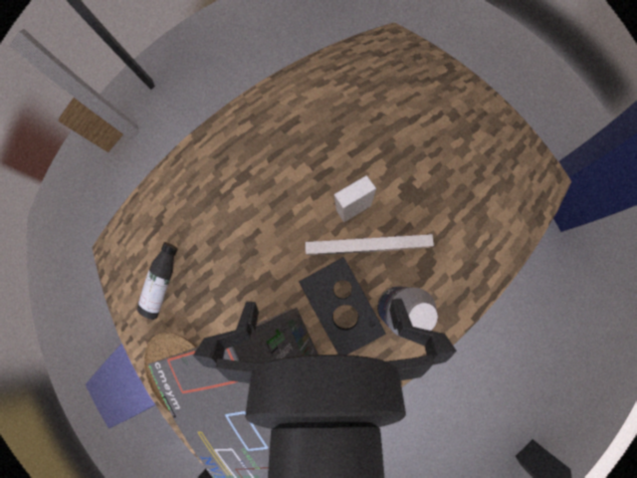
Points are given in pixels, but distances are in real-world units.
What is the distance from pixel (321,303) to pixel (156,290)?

roughly 11.2 inches

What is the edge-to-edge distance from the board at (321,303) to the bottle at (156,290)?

roughly 8.8 inches

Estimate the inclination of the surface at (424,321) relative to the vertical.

roughly 90°

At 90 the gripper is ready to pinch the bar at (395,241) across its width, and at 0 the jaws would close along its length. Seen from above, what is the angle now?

roughly 1°

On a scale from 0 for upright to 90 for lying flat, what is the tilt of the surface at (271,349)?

roughly 0°

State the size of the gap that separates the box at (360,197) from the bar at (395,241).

roughly 1.2 inches

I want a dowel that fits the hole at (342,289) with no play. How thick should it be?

roughly 1.0 inches

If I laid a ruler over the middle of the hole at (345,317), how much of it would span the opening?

roughly 1.4 inches

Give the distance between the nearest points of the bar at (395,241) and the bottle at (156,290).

roughly 9.1 inches

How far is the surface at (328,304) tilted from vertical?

roughly 90°

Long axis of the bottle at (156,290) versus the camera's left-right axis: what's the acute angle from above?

roughly 65°

